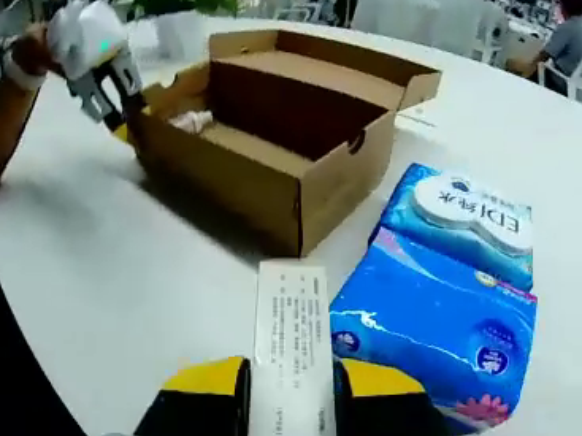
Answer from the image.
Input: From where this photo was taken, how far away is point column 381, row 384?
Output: In this image, the depth of point column 381, row 384 is roughly 9.0cm.
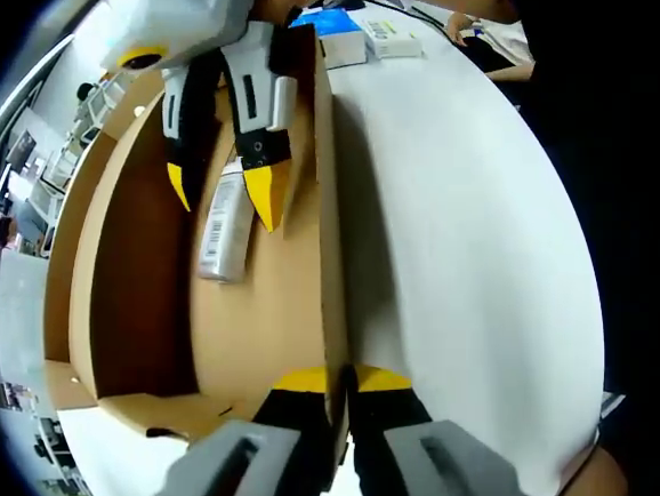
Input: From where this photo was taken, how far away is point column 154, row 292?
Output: In this image, the depth of point column 154, row 292 is roughly 15.9cm.
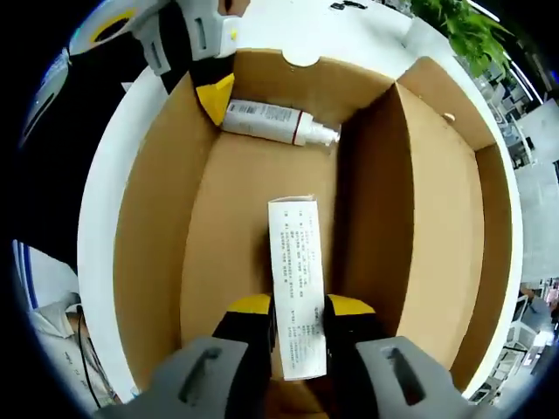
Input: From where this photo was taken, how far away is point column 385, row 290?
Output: In this image, the depth of point column 385, row 290 is roughly 9.4cm.
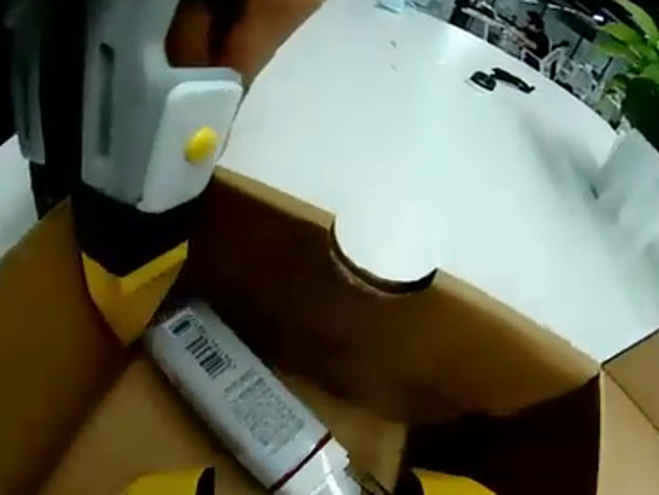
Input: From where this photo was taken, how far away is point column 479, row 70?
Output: In this image, the depth of point column 479, row 70 is roughly 70.4cm.
